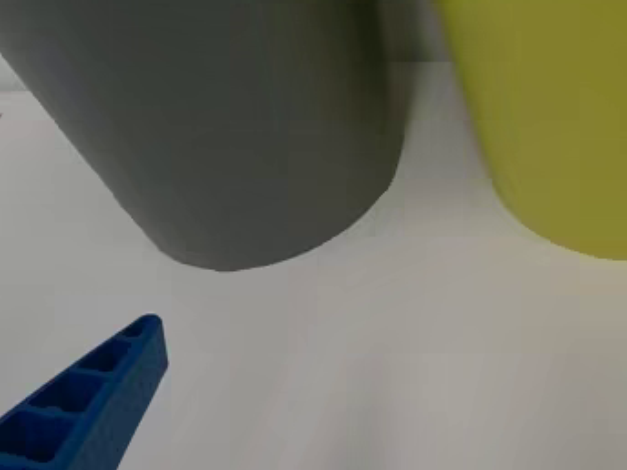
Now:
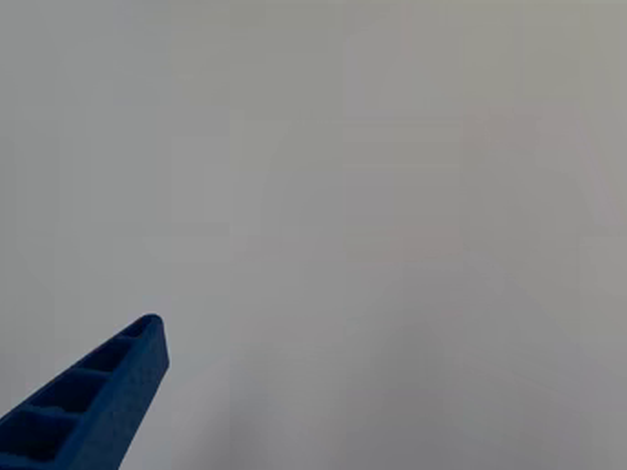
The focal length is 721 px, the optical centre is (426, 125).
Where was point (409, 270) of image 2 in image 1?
out of view
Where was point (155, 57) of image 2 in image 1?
out of view
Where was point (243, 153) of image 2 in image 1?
out of view
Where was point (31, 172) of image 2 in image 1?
out of view
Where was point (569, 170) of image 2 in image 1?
out of view
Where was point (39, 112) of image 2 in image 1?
out of view
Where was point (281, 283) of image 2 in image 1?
out of view
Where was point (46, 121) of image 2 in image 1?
out of view
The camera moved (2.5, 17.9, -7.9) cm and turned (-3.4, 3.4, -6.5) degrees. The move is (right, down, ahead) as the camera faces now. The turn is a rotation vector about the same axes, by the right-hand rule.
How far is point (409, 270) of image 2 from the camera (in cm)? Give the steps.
In image 1: out of view, so can't triangulate
Estimated depth ≈ 22.2 cm
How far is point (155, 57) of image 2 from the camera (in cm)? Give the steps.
In image 1: out of view, so can't triangulate
Estimated depth ≈ 31.7 cm
